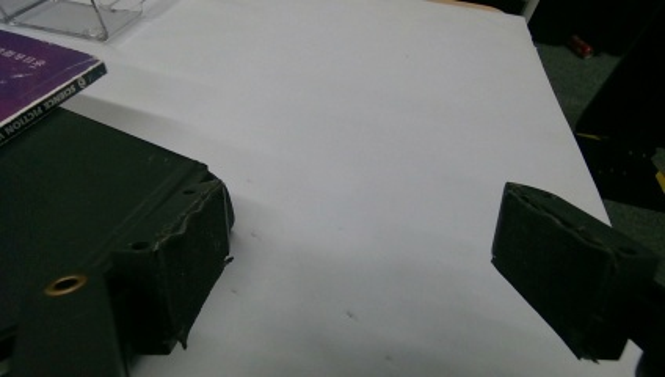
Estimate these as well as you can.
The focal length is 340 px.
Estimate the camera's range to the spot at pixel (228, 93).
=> approximately 21.8 centimetres
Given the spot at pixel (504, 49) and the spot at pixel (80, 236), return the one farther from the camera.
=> the spot at pixel (504, 49)
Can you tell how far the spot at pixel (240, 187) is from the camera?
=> approximately 17.0 centimetres
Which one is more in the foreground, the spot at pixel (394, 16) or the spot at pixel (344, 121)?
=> the spot at pixel (344, 121)
